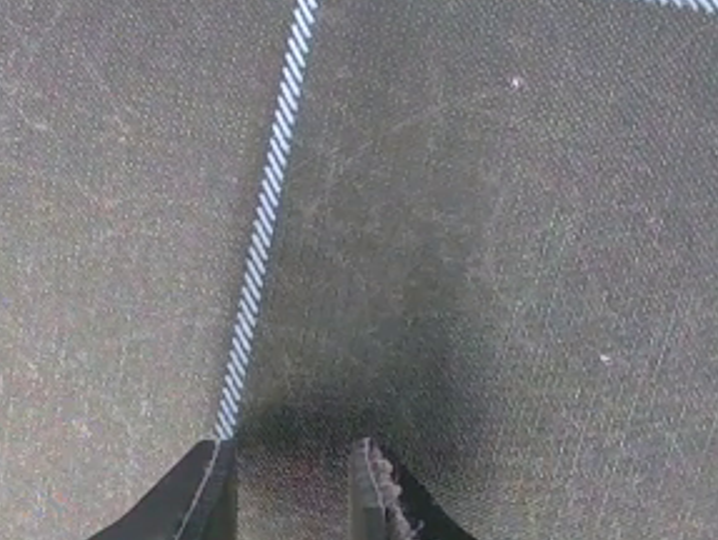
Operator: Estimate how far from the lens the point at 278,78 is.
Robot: 14.4 cm
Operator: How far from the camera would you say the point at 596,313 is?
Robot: 14.3 cm
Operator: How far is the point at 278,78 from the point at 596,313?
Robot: 5.7 cm
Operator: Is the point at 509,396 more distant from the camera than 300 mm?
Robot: no
